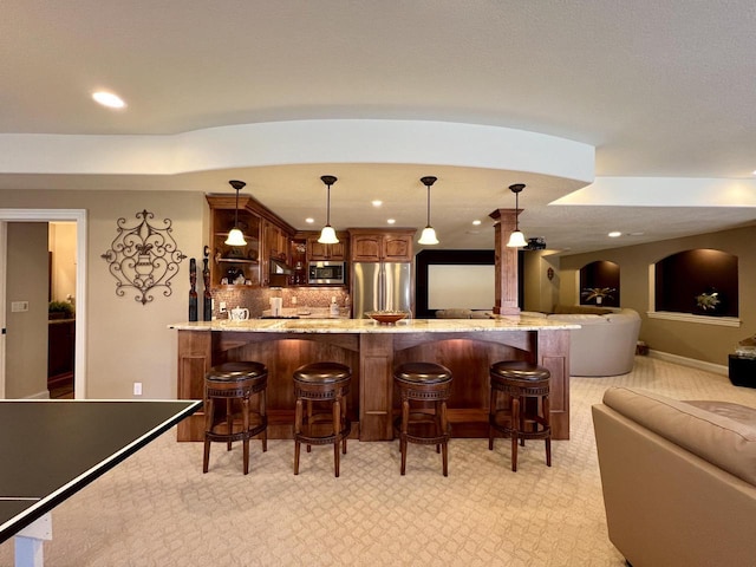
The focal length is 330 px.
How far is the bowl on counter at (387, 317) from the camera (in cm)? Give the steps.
Edge pixels: (366, 316), (407, 317)
Actual span ~ 36.7 cm
Span in the image = sqrt((407 - 366)**2 + (317 - 316)**2) = 41 px
Depth = focal length * actual span / span in the image = 330 * 36.7 / 41 = 295.4 cm
